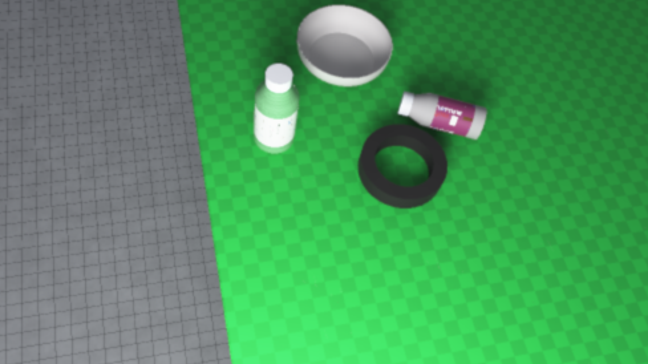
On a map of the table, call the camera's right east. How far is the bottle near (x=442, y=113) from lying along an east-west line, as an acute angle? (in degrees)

Approximately 13 degrees.

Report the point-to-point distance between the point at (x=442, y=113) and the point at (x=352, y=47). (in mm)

Approximately 175 millimeters.

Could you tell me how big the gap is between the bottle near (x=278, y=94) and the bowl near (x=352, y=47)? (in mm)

Approximately 74 millimeters.

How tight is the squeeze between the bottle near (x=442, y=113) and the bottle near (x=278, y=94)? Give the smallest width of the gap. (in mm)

Approximately 142 millimeters.

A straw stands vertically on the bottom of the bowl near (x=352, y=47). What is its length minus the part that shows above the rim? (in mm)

Approximately 33 millimeters.

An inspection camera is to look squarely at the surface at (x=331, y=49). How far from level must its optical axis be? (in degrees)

Approximately 90 degrees.

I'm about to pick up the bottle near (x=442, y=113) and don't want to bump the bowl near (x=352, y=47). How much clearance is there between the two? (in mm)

Approximately 42 millimeters.

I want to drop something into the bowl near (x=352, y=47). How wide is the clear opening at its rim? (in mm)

Approximately 129 millimeters.

